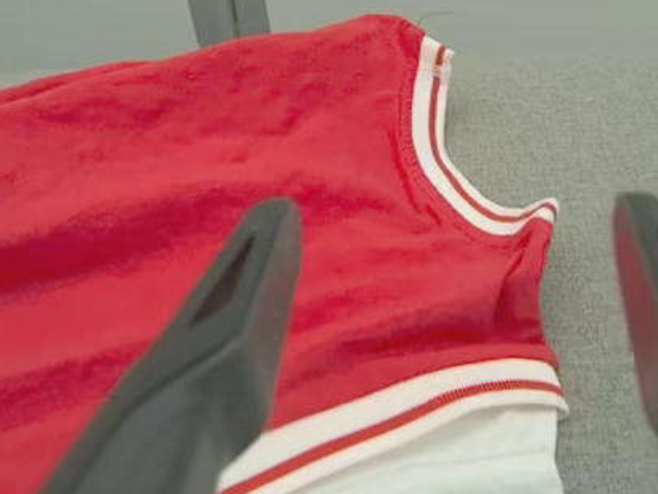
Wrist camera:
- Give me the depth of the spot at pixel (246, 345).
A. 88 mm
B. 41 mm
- A
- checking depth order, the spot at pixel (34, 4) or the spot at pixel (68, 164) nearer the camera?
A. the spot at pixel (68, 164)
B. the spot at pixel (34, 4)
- A
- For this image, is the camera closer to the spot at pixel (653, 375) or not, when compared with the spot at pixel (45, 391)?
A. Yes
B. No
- A
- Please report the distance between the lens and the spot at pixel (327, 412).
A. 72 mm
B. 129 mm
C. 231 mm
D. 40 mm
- C
